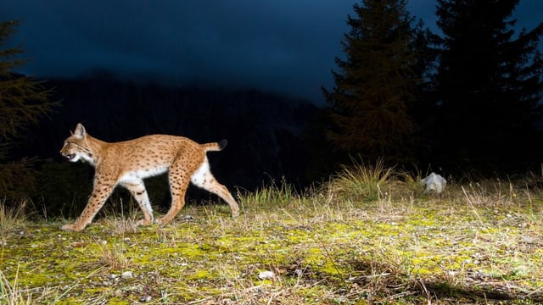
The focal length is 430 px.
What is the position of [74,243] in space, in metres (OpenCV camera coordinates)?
(-2.17, 1.00, 4.73)

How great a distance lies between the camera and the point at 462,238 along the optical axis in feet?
14.5

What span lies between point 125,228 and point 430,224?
3.82 meters

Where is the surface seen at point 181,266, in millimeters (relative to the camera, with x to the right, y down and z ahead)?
(-773, 977, 3684)

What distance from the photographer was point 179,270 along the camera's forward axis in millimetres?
3553

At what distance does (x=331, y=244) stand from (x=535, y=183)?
26.1ft

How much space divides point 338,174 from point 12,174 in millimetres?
12490

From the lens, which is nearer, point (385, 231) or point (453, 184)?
point (385, 231)

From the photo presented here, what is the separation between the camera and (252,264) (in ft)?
12.0

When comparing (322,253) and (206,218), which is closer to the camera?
(322,253)

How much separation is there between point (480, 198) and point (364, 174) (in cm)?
326

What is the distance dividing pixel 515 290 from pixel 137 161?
19.0 ft

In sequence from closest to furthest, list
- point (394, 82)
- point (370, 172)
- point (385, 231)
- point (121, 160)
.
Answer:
point (385, 231)
point (121, 160)
point (370, 172)
point (394, 82)

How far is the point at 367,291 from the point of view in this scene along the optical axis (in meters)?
2.93

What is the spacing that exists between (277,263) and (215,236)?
4.45 feet

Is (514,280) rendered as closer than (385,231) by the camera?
Yes

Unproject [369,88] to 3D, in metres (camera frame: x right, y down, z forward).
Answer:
(5.58, -3.65, 24.53)

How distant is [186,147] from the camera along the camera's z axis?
7340mm

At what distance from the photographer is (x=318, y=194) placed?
10.3 m

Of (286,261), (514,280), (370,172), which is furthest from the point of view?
(370,172)

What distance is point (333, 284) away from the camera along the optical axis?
3.12 meters

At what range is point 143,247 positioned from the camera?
442cm

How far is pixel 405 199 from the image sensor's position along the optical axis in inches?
308
